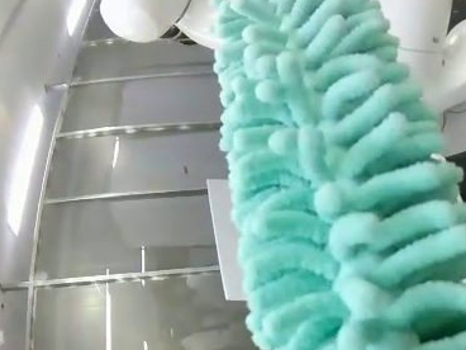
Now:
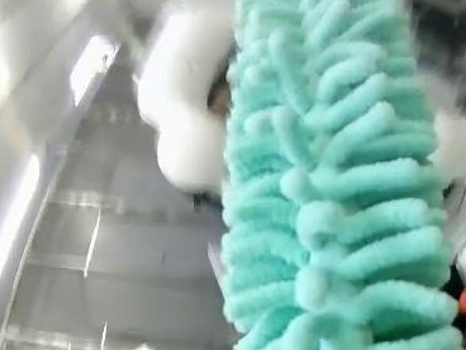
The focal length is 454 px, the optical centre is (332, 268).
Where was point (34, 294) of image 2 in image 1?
[59, 235]
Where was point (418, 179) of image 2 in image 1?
moved
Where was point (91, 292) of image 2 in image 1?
[119, 216]
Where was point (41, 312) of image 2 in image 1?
[70, 248]
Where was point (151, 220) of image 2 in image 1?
[167, 133]
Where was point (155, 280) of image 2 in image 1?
[178, 195]
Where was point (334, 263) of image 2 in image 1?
moved
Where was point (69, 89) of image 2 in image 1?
[59, 21]
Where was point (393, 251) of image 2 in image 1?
moved
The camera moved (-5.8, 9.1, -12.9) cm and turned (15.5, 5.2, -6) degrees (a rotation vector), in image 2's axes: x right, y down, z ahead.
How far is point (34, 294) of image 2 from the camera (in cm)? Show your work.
In image 1: (59, 235)
Lens distortion: too large to triangulate
Depth by eye ~ 255.3 cm
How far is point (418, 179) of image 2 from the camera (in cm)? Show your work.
In image 1: it moved, so can't triangulate
Depth by eye ~ 10.6 cm
